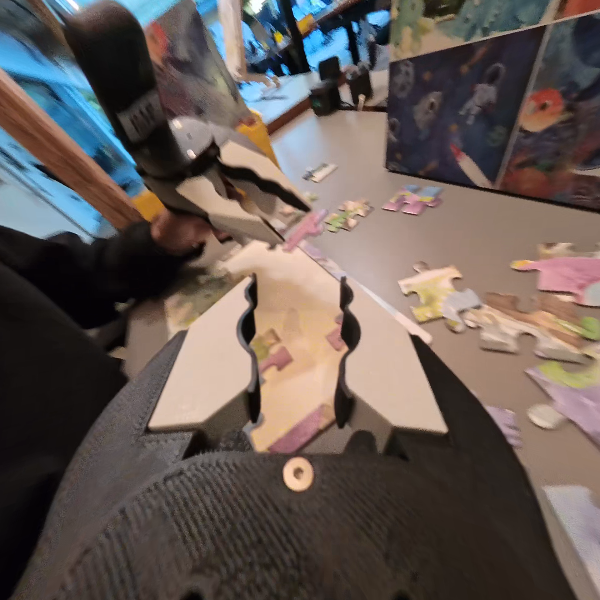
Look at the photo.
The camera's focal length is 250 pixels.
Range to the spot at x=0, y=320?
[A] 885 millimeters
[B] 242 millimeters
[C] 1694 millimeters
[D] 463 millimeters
B

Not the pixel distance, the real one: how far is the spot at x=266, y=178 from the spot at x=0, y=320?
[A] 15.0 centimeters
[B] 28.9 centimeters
B

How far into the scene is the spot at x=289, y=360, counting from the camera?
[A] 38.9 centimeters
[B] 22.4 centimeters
B

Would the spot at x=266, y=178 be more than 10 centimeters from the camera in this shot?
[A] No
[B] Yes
B

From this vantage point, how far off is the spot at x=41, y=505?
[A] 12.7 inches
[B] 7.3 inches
B

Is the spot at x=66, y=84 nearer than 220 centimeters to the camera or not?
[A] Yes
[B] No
B

